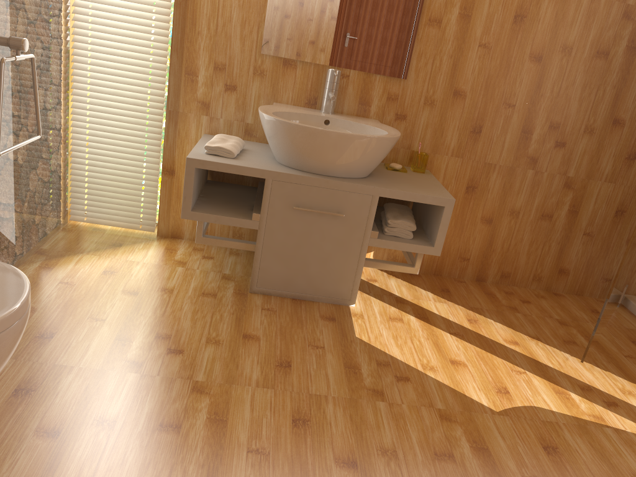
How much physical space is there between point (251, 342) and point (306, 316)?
1.10 feet

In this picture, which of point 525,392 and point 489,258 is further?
point 489,258

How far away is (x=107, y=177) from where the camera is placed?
275cm

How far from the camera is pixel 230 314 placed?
2.26 m

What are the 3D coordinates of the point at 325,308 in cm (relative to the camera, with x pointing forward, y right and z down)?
(244, 3, 31)

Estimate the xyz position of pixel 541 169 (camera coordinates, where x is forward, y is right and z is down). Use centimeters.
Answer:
(283, 115, -35)

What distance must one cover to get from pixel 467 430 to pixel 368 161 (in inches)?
44.0

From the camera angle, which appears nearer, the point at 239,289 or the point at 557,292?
the point at 239,289

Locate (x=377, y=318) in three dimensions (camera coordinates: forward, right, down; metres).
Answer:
(2.45, 0.27, 0.35)

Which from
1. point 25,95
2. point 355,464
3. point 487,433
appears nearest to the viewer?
point 355,464

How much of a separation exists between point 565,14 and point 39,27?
2294mm

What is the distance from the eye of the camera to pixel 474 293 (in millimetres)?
2888

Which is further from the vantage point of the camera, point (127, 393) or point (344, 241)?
point (344, 241)

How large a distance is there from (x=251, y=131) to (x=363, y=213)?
2.46 feet

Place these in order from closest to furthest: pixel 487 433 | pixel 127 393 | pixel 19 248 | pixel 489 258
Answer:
pixel 127 393 < pixel 487 433 < pixel 19 248 < pixel 489 258

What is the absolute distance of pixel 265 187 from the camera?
2.29 m

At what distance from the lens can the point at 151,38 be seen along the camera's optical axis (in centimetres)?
252

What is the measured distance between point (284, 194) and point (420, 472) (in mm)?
1193

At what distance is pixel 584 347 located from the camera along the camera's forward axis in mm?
2531

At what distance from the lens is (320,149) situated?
224 centimetres

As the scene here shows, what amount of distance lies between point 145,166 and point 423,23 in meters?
1.50

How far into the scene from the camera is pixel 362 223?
7.75 feet

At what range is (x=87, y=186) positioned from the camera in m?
2.76
